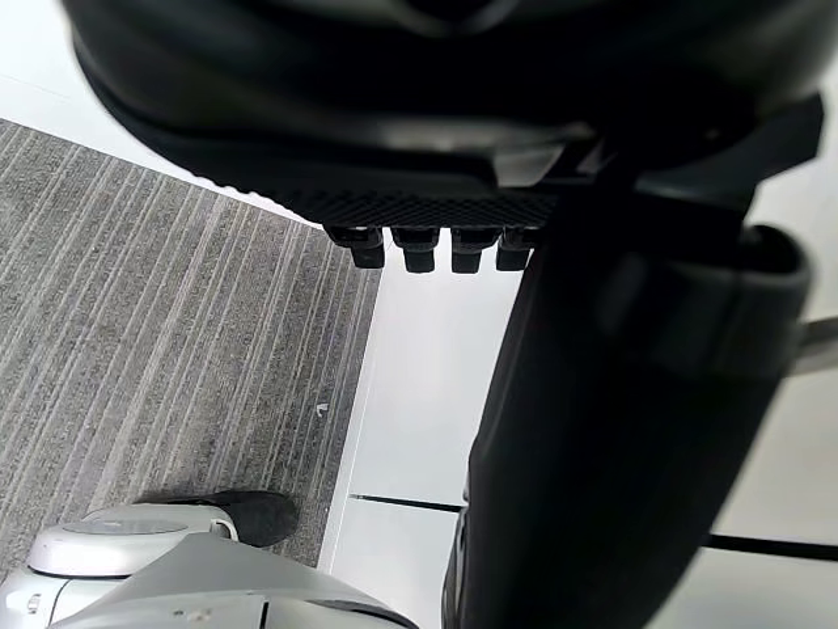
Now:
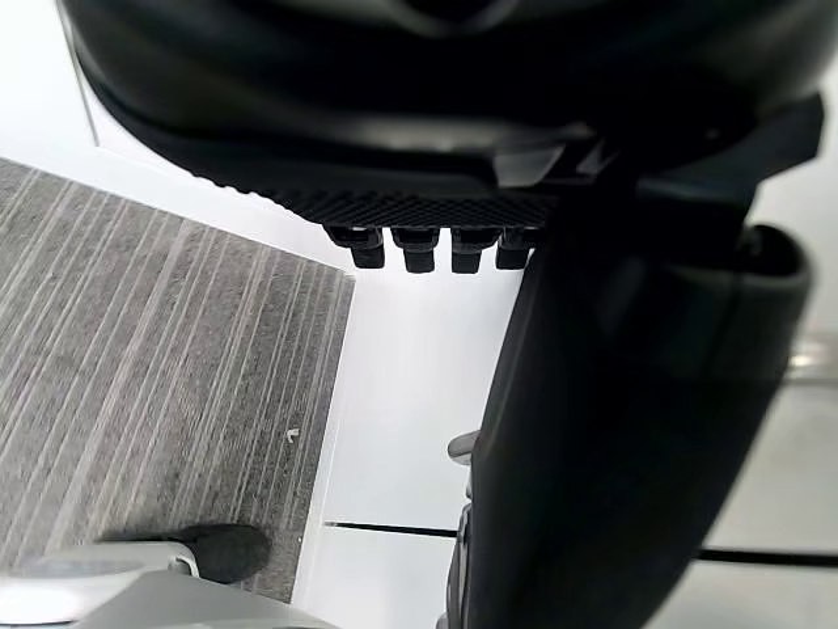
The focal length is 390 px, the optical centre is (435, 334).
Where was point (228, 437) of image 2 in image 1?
[260, 408]
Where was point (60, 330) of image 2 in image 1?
[103, 301]
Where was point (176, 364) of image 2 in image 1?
[211, 337]
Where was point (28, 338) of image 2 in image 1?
[73, 308]
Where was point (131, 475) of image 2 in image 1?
[169, 440]
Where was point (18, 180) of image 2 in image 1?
[61, 155]
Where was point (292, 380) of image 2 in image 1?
[321, 356]
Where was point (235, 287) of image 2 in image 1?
[267, 264]
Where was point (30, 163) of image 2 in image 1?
[71, 138]
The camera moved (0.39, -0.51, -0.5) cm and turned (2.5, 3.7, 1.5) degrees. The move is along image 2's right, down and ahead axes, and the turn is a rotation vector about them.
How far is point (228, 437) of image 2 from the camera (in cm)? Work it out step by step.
Match in image 1: (260, 408)
Lens distortion: small
Corrected for the turn = (260, 408) rotated by (-2.5, -3.7, -1.5) degrees = (229, 434)
Shift in y = 434 - 437 = -3 px, too small to triangulate
Estimated depth ~ 55.0 cm
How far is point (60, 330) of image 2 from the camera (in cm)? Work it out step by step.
Match in image 1: (103, 301)
Lens distortion: small
Corrected for the turn = (103, 301) rotated by (-2.5, -3.7, -1.5) degrees = (57, 326)
Shift in y = 326 - 330 = -4 px, too small to triangulate
Estimated depth ~ 50.3 cm
